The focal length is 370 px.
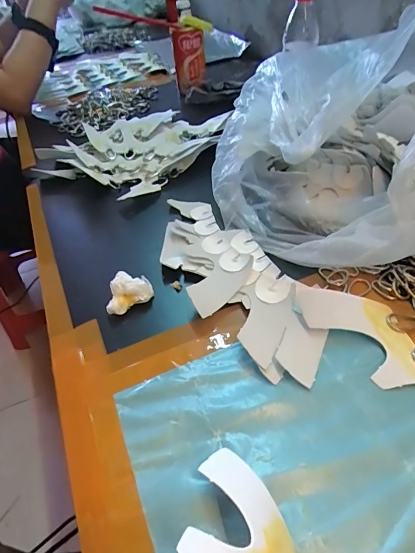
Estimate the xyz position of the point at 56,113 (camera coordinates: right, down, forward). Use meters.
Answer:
(-0.303, -0.329, 0.736)

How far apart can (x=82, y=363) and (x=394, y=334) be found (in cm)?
28.5

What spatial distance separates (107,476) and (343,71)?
1.733 ft

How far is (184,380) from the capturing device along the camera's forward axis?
316 mm

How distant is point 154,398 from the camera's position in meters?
0.308

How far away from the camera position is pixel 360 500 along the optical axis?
247mm

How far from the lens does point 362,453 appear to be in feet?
0.875

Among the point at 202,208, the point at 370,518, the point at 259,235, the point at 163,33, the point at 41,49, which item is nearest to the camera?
the point at 370,518

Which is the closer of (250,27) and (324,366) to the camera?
(324,366)

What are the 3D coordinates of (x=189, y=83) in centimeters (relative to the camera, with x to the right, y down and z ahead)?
(-3.8, -39.2, 74.4)

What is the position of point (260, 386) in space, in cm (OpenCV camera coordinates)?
(4.4, 9.2, 30.7)

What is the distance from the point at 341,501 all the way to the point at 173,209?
368 mm

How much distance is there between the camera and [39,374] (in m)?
1.137

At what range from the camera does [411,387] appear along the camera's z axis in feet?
0.970

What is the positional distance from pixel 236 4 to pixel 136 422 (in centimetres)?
103.2

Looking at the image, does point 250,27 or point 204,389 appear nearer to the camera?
point 204,389

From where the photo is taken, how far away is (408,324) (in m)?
0.339

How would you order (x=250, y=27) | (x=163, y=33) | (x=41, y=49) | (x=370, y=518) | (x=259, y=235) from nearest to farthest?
(x=370, y=518) < (x=259, y=235) < (x=41, y=49) < (x=250, y=27) < (x=163, y=33)

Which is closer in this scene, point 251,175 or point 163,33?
point 251,175

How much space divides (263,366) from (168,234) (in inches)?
8.30

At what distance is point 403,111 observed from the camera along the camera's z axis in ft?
1.447

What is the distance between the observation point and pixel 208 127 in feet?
2.045

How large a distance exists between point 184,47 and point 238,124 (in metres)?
0.319
